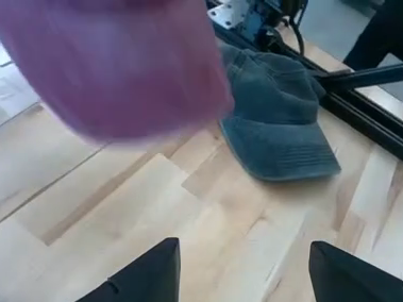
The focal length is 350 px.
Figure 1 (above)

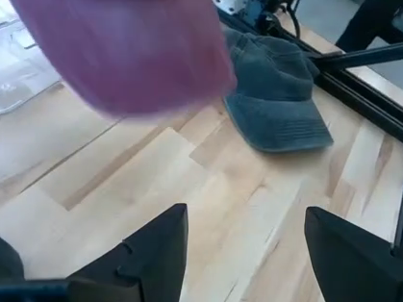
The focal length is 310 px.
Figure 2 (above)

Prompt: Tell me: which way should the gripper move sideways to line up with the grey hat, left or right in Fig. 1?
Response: right

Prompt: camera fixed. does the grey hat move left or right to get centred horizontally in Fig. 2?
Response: left

